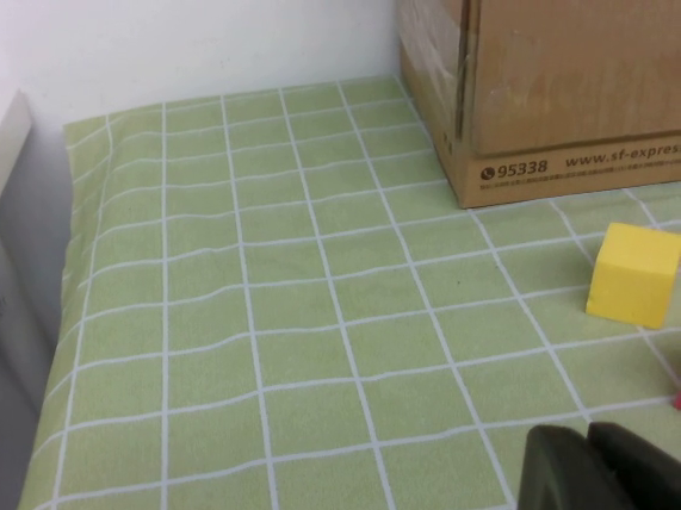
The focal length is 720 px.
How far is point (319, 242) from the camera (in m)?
0.435
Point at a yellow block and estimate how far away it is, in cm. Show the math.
Pixel: (637, 261)
Endpoints: (624, 320), (644, 229)
Size in the image = sqrt((644 - 624)^2 + (320 - 229)^2) = 93 px
Actual size: about 4.7 cm
Depth = focal length * actual size / size in the image = 720 * 4.7 / 93 = 36.4 cm
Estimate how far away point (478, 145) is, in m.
0.413
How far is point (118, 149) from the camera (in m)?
0.562
